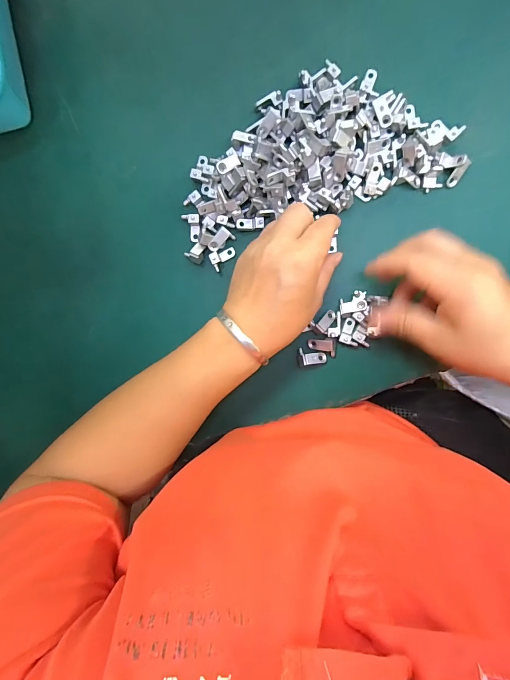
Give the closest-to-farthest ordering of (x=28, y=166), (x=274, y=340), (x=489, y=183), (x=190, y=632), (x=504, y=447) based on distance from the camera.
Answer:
(x=190, y=632) < (x=274, y=340) < (x=489, y=183) < (x=28, y=166) < (x=504, y=447)

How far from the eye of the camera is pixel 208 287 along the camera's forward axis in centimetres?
31.8

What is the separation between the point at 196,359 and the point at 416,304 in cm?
18.2

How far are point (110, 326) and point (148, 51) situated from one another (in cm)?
25.0

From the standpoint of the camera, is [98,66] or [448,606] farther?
[98,66]

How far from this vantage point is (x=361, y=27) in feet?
0.920

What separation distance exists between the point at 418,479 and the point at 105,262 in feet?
1.044

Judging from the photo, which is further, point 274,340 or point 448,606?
point 274,340

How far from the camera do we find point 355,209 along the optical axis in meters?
0.297

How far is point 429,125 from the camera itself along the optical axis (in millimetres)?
282

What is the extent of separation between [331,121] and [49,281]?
29.3 centimetres

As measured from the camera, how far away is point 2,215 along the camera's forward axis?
1.073 ft

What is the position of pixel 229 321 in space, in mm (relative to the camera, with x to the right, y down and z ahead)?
(-19, -14, 254)

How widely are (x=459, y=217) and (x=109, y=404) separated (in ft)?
1.072

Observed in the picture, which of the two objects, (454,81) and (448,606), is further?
(454,81)

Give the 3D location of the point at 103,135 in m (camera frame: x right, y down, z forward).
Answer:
(-0.142, -0.191, 0.317)

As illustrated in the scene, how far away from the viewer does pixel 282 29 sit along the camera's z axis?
29.0 centimetres

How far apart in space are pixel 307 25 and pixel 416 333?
0.274 m

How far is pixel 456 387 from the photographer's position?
0.391 meters

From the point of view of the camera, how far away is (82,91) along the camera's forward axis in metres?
0.312

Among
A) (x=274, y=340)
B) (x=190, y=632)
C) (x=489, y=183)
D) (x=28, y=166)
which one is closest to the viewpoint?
(x=190, y=632)

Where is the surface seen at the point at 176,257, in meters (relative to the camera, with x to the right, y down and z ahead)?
(-0.074, -0.078, 0.321)

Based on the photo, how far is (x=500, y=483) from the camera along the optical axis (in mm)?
221
